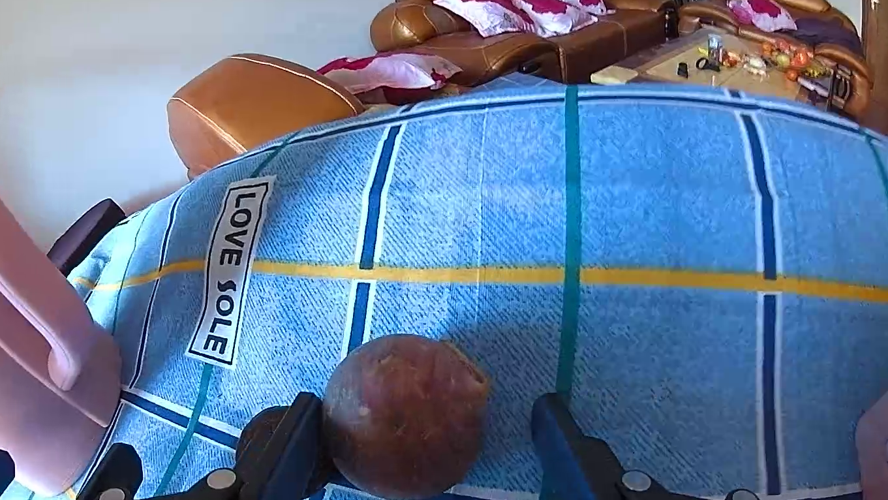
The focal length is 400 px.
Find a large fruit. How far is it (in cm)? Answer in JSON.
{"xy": [405, 417], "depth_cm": 9.8}
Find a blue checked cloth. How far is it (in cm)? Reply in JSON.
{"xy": [650, 211], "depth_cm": 12.5}
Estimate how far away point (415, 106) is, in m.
0.18
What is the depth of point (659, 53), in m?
1.15
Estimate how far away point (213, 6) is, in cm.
137.2
